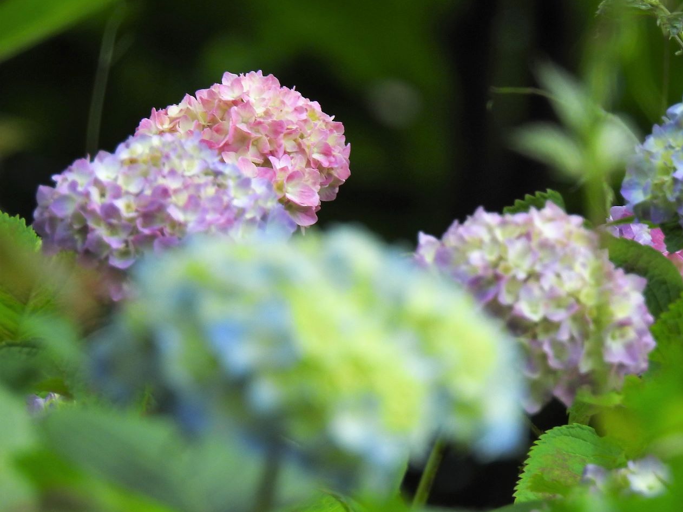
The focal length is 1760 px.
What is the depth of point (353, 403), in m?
0.66
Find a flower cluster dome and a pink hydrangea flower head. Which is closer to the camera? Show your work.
Flower cluster dome: at (318, 352), depth ≈ 65.6 cm
Pink hydrangea flower head: at (149, 203), depth ≈ 98.3 cm
Compare the depths: 65.6 < 98.3
Closer: flower cluster dome
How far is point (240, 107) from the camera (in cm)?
114.8
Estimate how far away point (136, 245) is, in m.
0.98
